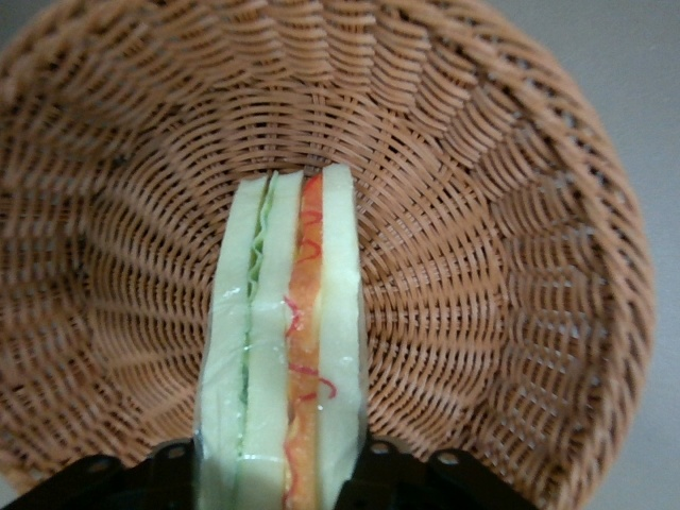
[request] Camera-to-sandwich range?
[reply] approx. 13.2 centimeters
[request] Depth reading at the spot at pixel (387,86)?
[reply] approx. 17.6 centimeters
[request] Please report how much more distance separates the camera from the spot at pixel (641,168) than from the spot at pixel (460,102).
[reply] approx. 2.8 centimeters
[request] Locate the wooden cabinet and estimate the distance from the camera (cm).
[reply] no wooden cabinet in this image
